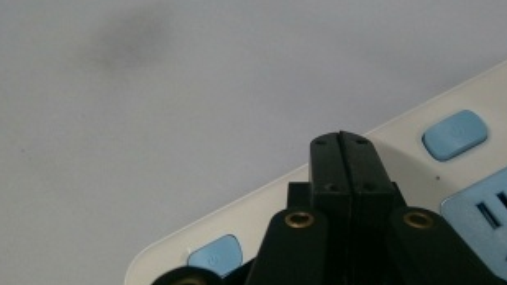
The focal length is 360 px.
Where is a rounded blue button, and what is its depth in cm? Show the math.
Pixel: (453, 135)
Edge pixels: (426, 150), (481, 120)
Apparent size = sqrt((481 - 426)^2 + (150 - 120)^2) = 63 px
Actual size: about 1.9 cm
Depth = focal length * actual size / apparent size = 360 * 1.9 / 63 = 10.9 cm
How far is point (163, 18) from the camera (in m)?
0.214
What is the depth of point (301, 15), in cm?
18.8
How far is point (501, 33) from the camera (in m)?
0.154
